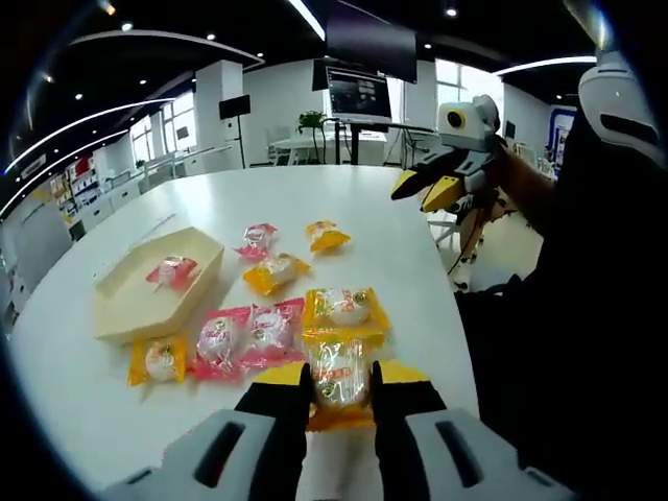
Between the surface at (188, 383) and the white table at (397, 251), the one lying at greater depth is the white table at (397, 251).
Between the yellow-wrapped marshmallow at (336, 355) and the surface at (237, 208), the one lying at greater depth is the surface at (237, 208).
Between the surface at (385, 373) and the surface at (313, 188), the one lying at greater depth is the surface at (313, 188).
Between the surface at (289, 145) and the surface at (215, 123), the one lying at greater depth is the surface at (215, 123).
